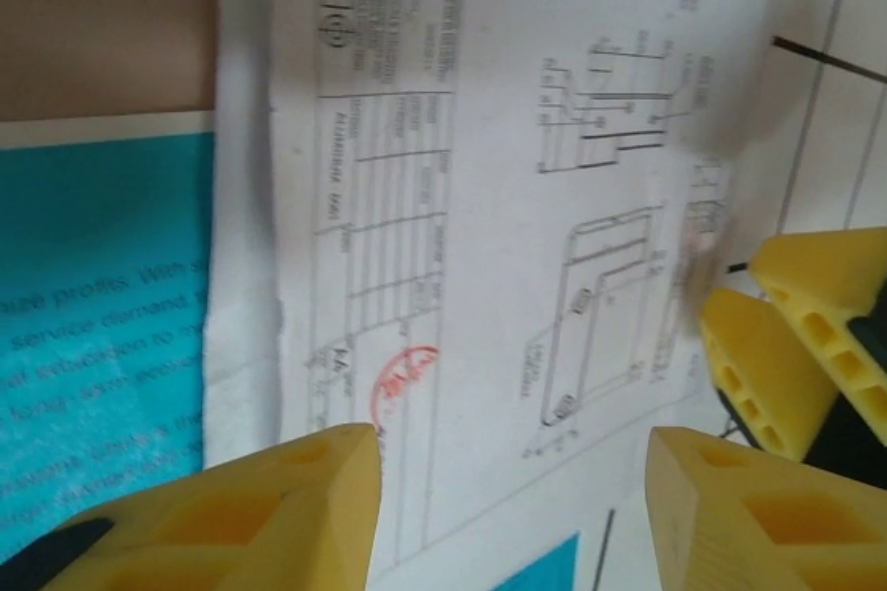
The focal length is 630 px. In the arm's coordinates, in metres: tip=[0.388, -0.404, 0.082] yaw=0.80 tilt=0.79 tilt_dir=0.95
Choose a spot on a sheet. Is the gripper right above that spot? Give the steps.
Sheet: at (106, 196)
Going straight down, the gripper lands at: (302, 310)
Gap right in the picture ≈ -0.031 m
Gap up in the picture ≈ 0.034 m
Picture right, in the arm's axes = (cos(yaw), sin(yaw)) = (cos(0.80), sin(0.80)) = (0.697, 0.717)
Picture up, in the arm's axes = (-sin(yaw), cos(yaw)) = (-0.717, 0.697)
Move = gap right × picture right + gap up × picture up = -0.031 × (0.697, 0.717) + 0.034 × (-0.717, 0.697) = (-0.046, 0.001) m
New position = tip + move = (0.388, -0.404) + (-0.046, 0.001) = (0.342, -0.403) m
Distance to move = √((-0.046)² + 0.001²) = 0.046 m
Lined up (within 0.02 m)? 0.046 ≥ 0.02, so no
